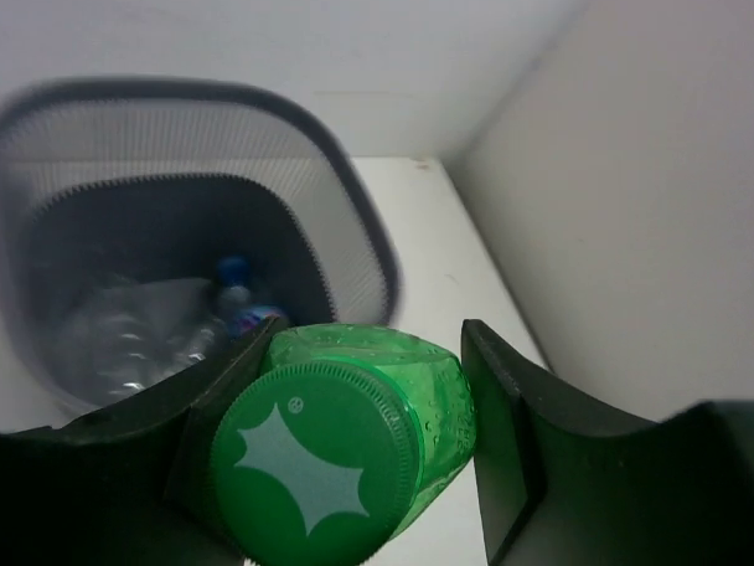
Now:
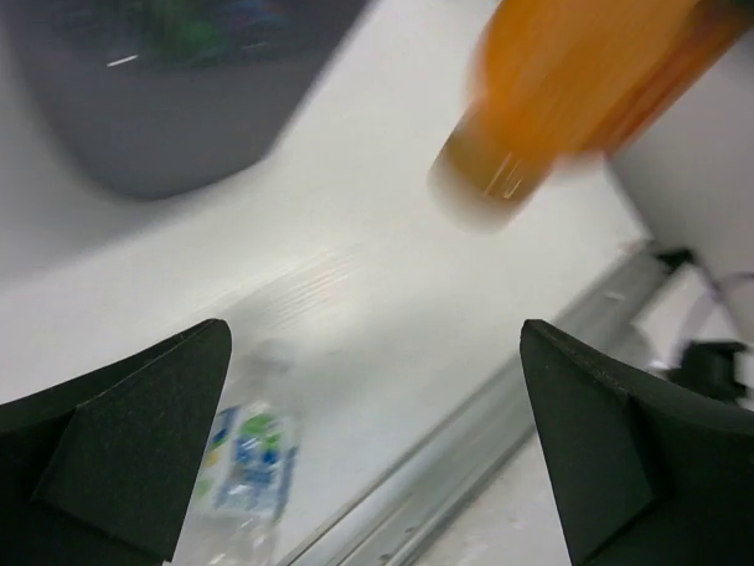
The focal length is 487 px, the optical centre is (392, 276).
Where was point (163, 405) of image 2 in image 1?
on the gripper
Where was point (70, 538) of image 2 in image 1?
on the gripper
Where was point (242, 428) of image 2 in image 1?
out of view
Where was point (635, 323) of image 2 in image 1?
out of view
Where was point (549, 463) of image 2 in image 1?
on the gripper
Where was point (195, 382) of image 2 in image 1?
on the gripper
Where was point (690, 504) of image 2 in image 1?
on the gripper
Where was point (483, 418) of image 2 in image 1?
out of view
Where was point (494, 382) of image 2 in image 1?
out of view
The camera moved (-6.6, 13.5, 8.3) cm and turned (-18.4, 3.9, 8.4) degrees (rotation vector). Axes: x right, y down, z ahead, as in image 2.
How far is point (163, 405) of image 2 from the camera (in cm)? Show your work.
In image 1: it moves with the camera, so can't triangulate
Depth by eye ≈ 10.7 cm
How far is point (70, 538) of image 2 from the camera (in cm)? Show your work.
In image 1: it moves with the camera, so can't triangulate
Depth by eye ≈ 7.8 cm
